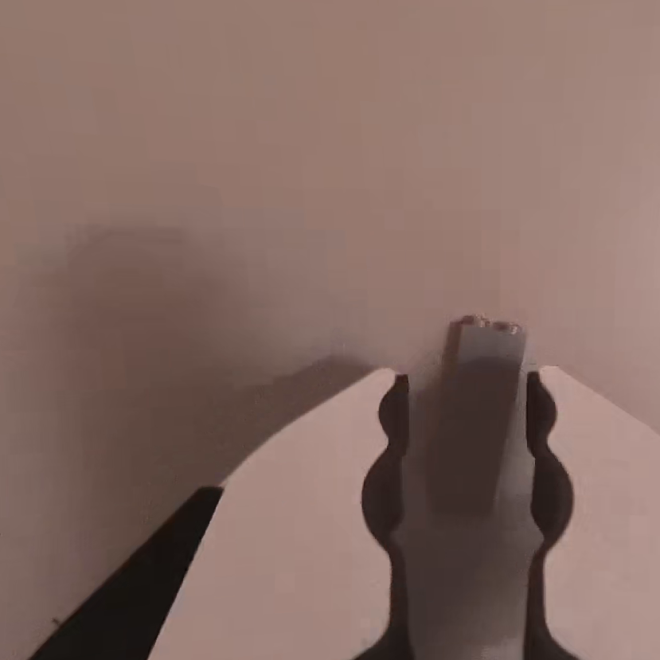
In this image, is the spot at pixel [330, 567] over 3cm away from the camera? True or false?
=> True.
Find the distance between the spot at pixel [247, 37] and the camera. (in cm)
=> 16.4cm.
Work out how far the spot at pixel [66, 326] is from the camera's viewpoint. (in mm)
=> 186mm.
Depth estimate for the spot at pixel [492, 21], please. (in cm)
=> 14.9cm.
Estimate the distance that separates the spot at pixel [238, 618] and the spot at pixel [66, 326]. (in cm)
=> 12.9cm.
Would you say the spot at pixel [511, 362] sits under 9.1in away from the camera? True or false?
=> True.
